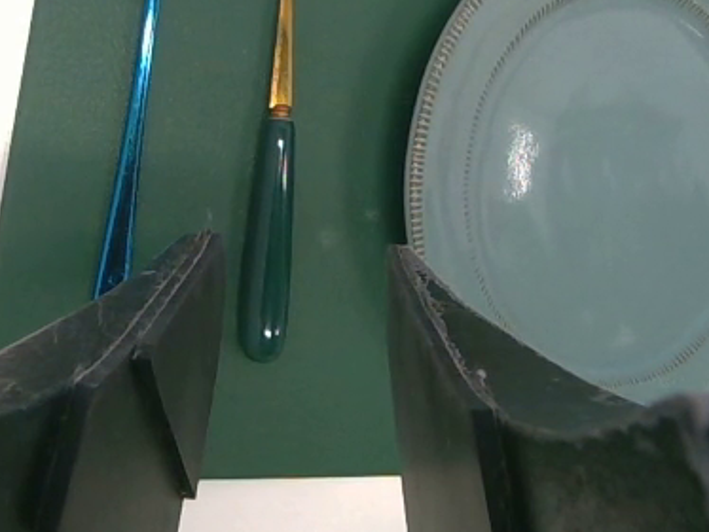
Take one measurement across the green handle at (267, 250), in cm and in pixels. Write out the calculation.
Actual size ~ 8.2 cm
Edge pixels: (260, 360), (277, 119)
Apparent size = sqrt((277 - 260)**2 + (360 - 119)**2) = 242 px
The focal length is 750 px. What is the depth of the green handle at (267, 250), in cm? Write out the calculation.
Distance from the camera = focal length * actual size / apparent size = 750 * 8.2 / 242 = 25.4 cm
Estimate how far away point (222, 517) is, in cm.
25.4
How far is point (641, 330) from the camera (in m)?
0.319
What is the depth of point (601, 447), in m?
0.039
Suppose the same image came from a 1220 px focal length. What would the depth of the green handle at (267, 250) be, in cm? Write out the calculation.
Distance from the camera = focal length * actual size / apparent size = 1220 * 8.2 / 242 = 41.3 cm
